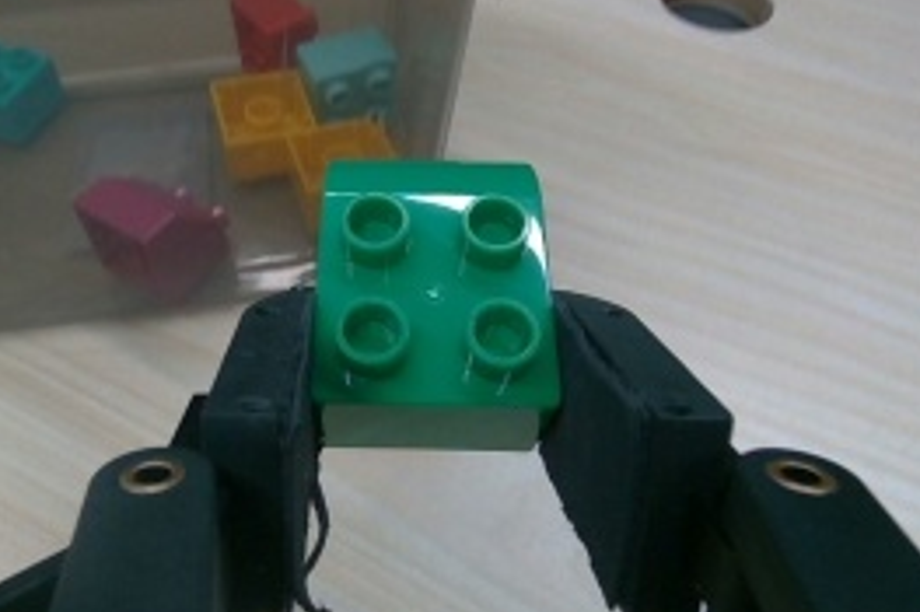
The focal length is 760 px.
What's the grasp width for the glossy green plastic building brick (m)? ~0.03 m.
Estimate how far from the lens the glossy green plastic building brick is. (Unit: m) ~0.10 m.
